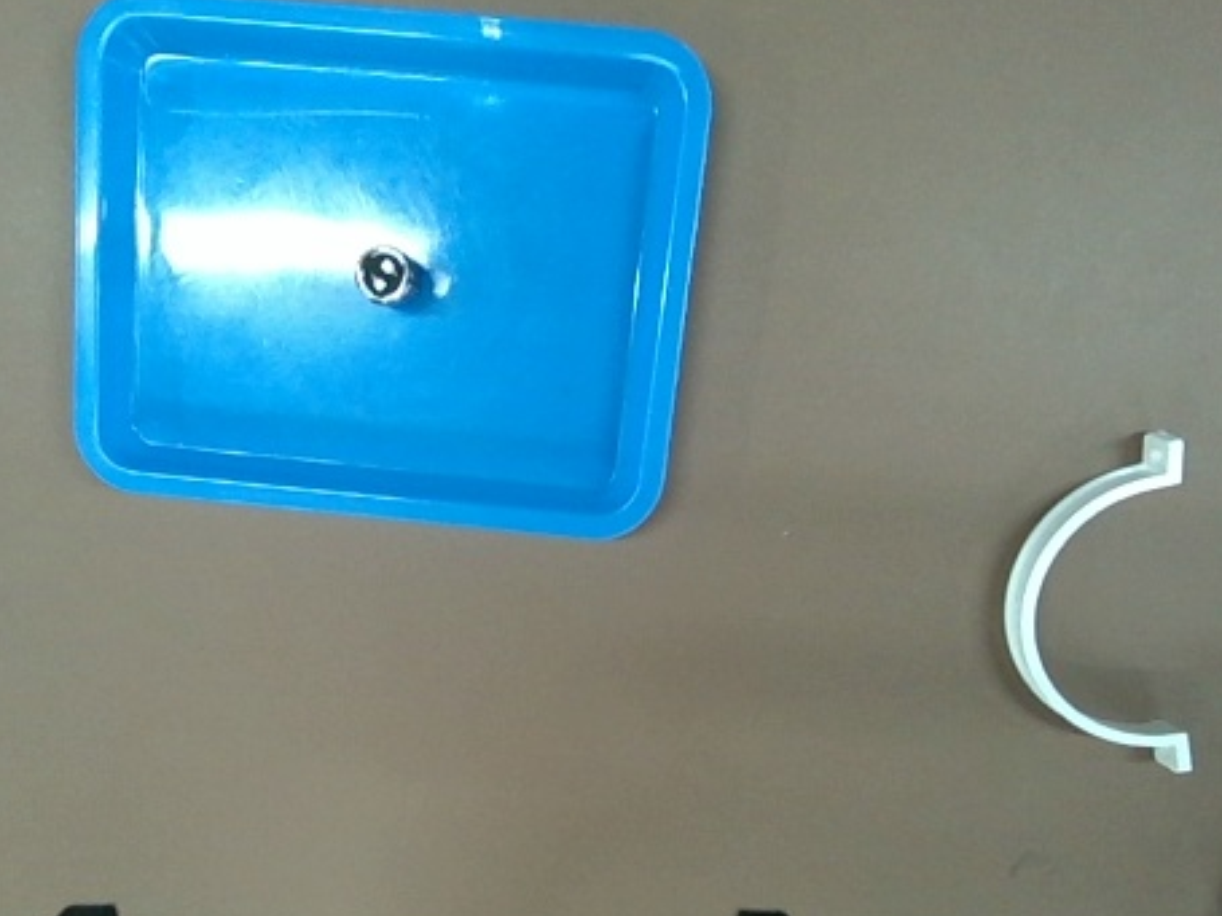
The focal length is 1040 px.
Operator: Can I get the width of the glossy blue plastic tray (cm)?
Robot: 33.4 cm
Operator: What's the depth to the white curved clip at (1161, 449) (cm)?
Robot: 56.6 cm
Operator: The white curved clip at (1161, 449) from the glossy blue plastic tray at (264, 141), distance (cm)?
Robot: 52.1 cm
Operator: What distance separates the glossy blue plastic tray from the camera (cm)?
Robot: 57.1 cm
